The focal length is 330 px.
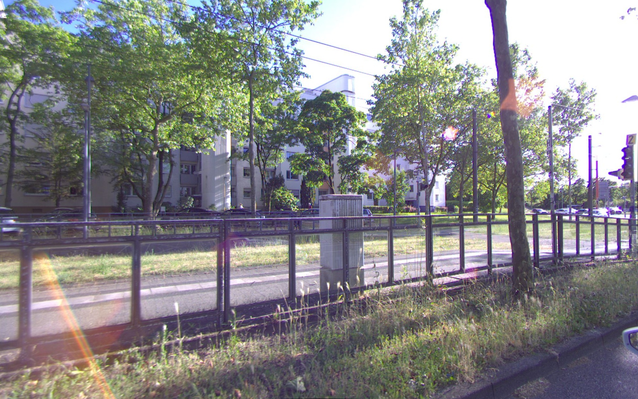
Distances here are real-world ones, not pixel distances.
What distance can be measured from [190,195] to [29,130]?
52.0 feet

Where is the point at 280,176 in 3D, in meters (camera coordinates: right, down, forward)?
(-5.85, -3.52, 46.70)

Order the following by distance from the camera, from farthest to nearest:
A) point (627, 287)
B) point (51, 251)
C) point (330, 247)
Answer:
point (51, 251)
point (627, 287)
point (330, 247)

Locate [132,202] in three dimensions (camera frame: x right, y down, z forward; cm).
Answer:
(-2139, 13, 3709)

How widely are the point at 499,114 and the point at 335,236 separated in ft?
9.39

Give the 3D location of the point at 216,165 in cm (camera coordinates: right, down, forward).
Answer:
(-1241, -410, 3873)

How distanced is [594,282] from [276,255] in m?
6.92

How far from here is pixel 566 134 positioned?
30.1 metres

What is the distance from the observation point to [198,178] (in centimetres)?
4116

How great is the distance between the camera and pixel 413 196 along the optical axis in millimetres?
63342

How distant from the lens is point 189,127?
22.4 m

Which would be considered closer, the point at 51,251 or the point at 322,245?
the point at 322,245

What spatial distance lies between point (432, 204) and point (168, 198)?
174 ft

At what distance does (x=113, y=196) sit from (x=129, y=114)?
17569 mm

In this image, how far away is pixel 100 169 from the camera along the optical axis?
32858mm

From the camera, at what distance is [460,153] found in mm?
37708

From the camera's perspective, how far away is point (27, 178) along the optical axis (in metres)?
31.8

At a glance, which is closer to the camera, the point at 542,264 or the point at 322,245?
the point at 322,245

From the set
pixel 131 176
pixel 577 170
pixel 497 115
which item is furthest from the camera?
pixel 577 170

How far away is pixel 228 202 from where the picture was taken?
131ft

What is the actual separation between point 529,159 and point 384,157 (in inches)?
862

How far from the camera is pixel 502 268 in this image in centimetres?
503

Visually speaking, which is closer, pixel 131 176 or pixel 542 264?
pixel 542 264
